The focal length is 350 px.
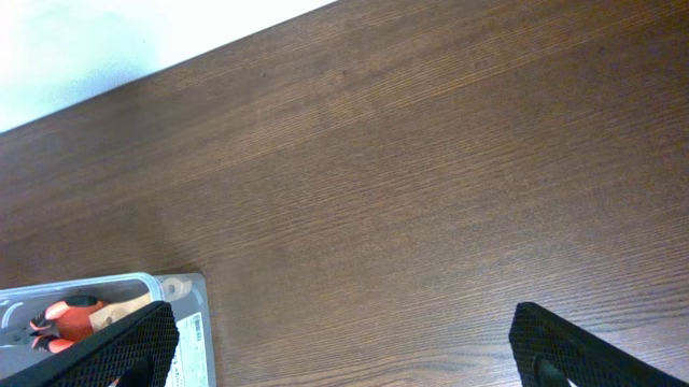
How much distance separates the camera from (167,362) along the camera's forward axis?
3.59 inches

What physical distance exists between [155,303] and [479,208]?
1.070 feet

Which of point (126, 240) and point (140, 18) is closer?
point (140, 18)

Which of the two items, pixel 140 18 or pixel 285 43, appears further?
pixel 285 43

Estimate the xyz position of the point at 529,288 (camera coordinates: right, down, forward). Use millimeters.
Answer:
(183, 94, 339)

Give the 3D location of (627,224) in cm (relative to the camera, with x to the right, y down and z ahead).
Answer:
(27.3, 3.1, 33.0)

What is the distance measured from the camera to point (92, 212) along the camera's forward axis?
43.3 cm

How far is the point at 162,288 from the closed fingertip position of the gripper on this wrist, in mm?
276

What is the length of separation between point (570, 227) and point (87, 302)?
0.523 m

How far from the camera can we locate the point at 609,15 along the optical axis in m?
0.354

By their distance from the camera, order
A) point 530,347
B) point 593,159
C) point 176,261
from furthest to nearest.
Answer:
point 176,261 → point 593,159 → point 530,347

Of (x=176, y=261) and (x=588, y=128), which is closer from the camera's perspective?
(x=588, y=128)

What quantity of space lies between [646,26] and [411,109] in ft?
0.798

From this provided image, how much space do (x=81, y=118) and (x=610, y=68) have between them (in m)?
0.620

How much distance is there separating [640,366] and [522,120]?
13.42 inches

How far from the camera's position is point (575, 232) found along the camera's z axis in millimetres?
337

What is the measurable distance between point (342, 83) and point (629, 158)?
0.978ft

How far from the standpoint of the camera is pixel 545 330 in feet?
0.262

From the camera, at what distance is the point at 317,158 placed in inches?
15.35

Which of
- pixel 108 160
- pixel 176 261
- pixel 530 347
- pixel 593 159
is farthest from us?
pixel 108 160

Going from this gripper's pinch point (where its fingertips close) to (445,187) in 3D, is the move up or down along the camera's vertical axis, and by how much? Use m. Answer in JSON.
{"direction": "up", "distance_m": 0.040}

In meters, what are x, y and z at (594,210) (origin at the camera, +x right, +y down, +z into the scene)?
(0.246, 0.018, 0.336)

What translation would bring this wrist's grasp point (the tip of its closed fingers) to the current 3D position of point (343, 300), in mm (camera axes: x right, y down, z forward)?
(3, 79, 273)

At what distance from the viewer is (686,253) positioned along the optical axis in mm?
319

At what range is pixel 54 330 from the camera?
1.321ft

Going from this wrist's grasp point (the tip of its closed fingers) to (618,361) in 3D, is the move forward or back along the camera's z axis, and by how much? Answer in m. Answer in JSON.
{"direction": "back", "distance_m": 0.033}

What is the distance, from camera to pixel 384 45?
0.391 metres
